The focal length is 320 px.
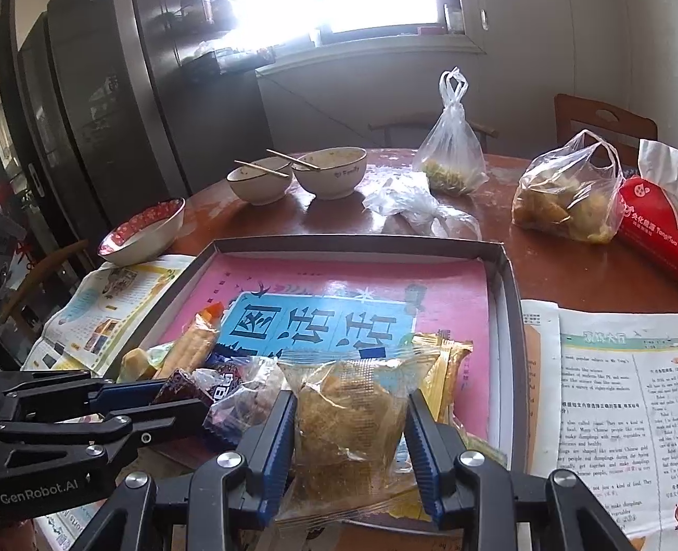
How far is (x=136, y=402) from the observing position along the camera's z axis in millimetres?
138

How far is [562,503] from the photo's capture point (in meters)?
0.046

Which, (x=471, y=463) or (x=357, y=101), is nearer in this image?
(x=471, y=463)

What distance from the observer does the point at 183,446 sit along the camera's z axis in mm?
162

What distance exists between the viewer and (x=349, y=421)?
0.296 feet

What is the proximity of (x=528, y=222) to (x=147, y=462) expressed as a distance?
1.488ft

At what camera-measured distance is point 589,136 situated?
272 millimetres

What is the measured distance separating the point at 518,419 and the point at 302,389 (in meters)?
0.121

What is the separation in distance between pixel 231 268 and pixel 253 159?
1.033 m

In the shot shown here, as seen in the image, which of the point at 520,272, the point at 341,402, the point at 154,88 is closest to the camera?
the point at 341,402

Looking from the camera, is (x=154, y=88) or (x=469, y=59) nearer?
(x=154, y=88)

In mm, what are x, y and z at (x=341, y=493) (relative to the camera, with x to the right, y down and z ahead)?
(0, 69, 85)

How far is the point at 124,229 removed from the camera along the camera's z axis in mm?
491

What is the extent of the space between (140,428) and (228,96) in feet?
4.002

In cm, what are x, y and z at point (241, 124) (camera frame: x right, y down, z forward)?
(-38.1, -59.9, 111.3)

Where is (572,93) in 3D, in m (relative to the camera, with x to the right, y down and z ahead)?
(0.850, -0.727, 0.818)

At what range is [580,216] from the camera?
0.936 ft

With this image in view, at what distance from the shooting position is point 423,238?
0.274 metres

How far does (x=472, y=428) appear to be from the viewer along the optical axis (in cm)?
15.9

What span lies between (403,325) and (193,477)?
193mm

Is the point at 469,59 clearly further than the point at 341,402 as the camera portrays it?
Yes

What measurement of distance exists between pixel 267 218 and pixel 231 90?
88.8cm

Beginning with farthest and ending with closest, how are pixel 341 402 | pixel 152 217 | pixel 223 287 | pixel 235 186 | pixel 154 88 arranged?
pixel 154 88 → pixel 152 217 → pixel 235 186 → pixel 223 287 → pixel 341 402
